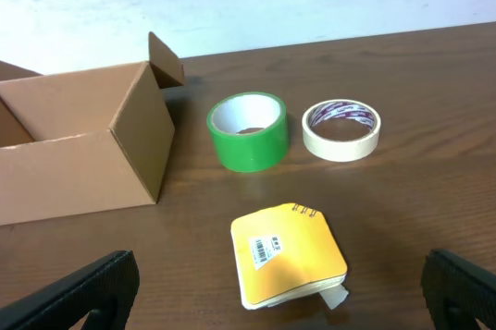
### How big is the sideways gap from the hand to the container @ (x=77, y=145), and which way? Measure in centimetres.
16.7 cm to the left

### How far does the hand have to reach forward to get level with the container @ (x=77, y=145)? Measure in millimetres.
157 mm

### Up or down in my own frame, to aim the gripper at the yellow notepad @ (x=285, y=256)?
down

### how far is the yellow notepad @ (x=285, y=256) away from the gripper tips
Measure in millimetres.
143 mm

